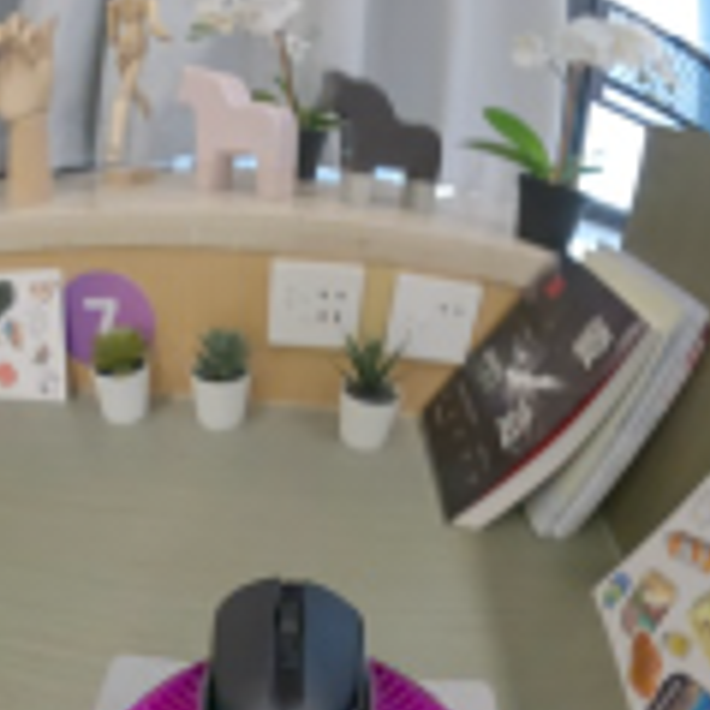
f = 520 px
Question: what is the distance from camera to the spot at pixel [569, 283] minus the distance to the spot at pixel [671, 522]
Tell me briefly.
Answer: Approximately 10.6 centimeters.

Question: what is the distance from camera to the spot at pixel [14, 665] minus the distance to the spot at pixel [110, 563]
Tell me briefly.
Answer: Approximately -9.6 centimeters.

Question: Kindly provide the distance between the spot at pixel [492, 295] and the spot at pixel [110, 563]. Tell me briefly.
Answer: Best guess: 43.0 centimeters.

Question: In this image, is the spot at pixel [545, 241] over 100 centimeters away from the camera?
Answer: no

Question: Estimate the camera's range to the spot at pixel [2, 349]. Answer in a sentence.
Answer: It's about 48.6 centimeters away.

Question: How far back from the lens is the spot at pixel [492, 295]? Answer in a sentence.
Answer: The spot at pixel [492, 295] sits about 52.3 centimeters away.

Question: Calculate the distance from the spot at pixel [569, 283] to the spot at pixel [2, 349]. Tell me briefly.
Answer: About 58.5 centimeters, straight-line.

